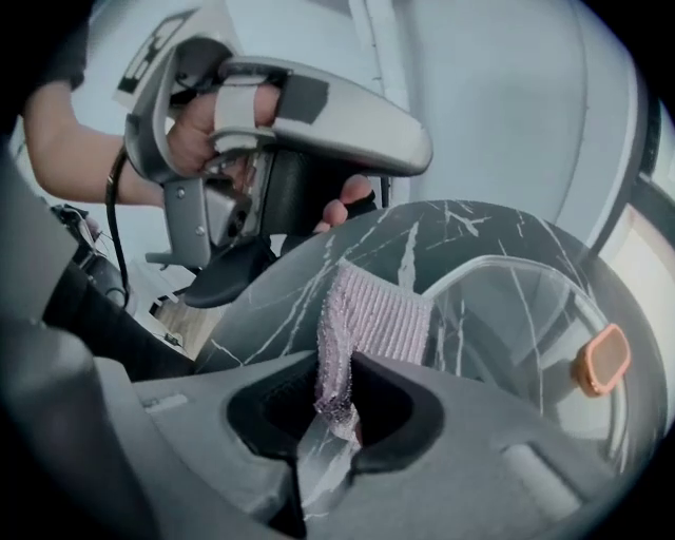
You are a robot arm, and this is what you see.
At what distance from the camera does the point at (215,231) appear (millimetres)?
Maybe 86 millimetres.
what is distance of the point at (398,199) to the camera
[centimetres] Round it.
Looks like 71 centimetres.
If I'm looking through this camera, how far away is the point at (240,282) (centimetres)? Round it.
It's roughly 67 centimetres from the lens.
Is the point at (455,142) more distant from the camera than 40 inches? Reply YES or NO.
NO.
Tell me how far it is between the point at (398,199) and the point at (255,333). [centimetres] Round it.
roughly 79 centimetres
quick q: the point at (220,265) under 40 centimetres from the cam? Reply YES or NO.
NO.
